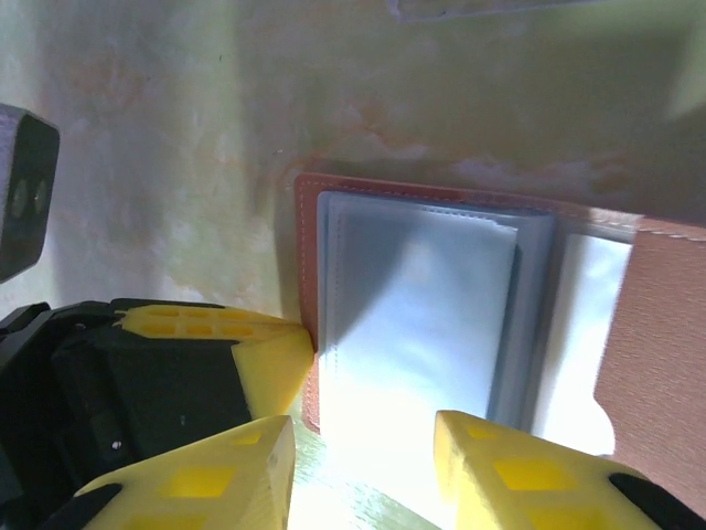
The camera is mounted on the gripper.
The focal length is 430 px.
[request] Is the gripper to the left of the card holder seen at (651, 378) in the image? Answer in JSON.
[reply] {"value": true}
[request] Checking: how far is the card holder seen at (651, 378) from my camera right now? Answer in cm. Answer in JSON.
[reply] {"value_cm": 10.2}
